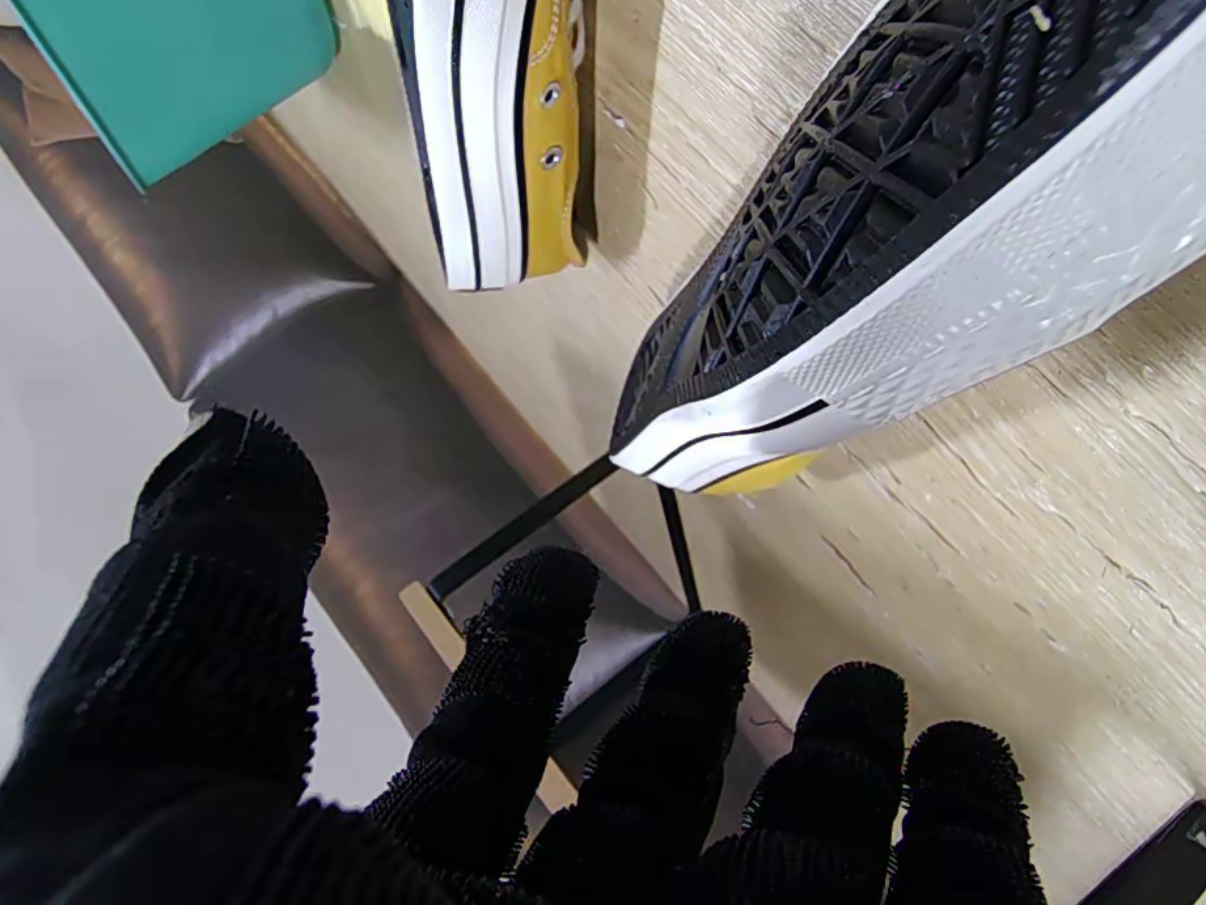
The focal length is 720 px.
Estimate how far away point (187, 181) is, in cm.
64.7
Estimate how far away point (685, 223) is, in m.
0.260
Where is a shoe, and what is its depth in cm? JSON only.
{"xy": [486, 26], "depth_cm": 21.0}
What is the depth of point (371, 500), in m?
0.572
